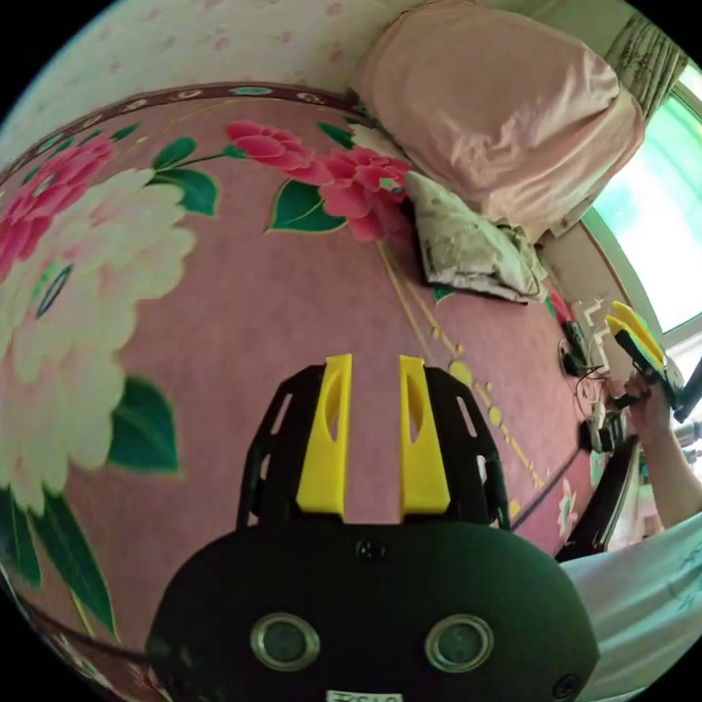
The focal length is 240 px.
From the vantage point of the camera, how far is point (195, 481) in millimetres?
206

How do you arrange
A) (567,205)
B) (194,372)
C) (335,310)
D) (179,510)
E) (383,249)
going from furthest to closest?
(567,205) > (383,249) > (335,310) > (194,372) > (179,510)

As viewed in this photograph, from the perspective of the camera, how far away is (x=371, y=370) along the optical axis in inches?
13.12

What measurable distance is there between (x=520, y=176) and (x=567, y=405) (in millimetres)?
707

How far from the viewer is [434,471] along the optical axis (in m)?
0.067

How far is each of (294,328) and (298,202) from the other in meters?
0.289

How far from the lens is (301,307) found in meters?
0.339

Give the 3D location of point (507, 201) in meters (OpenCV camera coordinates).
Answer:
(0.486, -0.490, 0.598)

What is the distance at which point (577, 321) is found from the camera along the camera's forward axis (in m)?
0.603

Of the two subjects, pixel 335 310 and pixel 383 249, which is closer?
pixel 335 310

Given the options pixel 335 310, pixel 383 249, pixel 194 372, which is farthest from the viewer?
pixel 383 249

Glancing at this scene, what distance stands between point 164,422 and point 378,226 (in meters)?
0.499

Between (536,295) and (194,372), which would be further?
(536,295)

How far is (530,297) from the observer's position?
50.4cm

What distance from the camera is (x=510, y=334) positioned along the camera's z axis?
48.4 cm

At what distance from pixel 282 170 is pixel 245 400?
511 mm

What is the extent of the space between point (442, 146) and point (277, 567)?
939mm

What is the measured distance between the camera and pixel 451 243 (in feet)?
1.392

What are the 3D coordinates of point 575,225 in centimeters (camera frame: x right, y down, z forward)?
(95.2, -56.6, 68.8)

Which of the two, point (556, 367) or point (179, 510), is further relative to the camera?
point (556, 367)

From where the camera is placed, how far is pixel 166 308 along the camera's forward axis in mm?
270

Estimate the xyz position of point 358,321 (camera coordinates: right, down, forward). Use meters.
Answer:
(0.010, -0.043, 0.361)

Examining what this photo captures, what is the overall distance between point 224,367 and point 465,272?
0.443 meters
